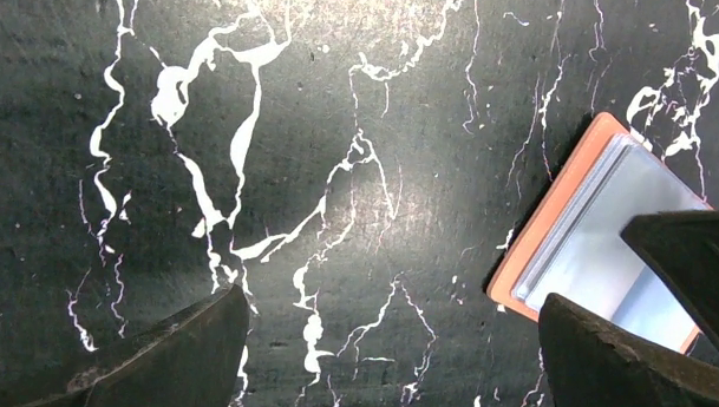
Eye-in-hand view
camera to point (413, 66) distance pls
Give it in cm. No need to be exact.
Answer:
Around 21 cm.
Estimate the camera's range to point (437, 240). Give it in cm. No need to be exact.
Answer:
Approximately 23 cm.
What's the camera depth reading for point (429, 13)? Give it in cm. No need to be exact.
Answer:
21 cm or so.
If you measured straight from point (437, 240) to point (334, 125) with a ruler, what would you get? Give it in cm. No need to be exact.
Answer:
My estimate is 7 cm.
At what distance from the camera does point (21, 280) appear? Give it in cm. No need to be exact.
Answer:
That's 19 cm.
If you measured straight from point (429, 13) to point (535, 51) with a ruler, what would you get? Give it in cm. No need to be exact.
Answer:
The distance is about 5 cm.
